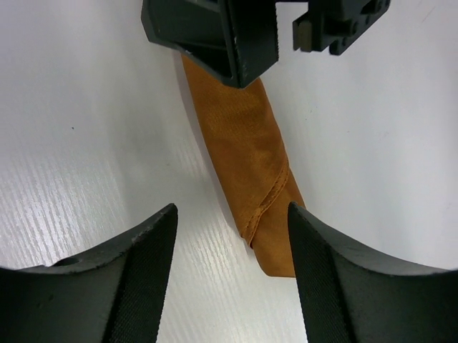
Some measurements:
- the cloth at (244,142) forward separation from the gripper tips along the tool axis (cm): 3.9
